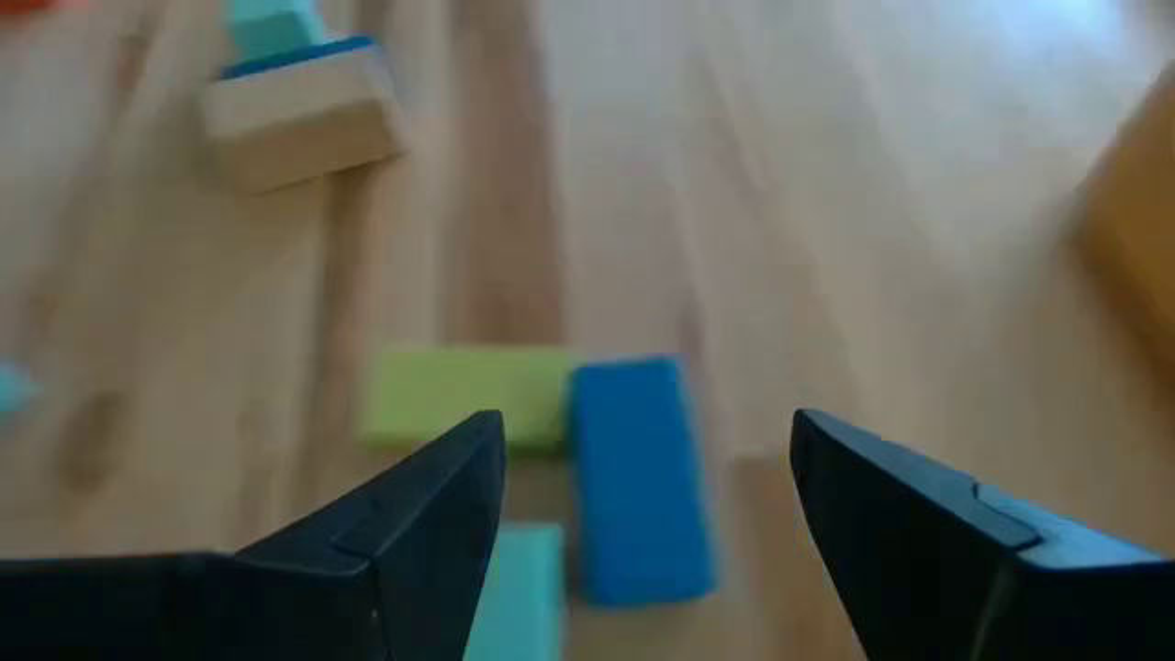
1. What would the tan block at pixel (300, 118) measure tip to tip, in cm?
Maybe 6.2 cm.
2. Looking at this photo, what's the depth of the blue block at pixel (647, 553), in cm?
It's 14.1 cm away.
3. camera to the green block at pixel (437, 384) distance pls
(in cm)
About 17.7 cm from the camera.
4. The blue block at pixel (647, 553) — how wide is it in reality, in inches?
Around 1.2 in, I'd say.
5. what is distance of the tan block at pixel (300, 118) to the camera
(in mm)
208 mm or so.
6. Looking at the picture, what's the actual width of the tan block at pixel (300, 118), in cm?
That'd be about 3.9 cm.
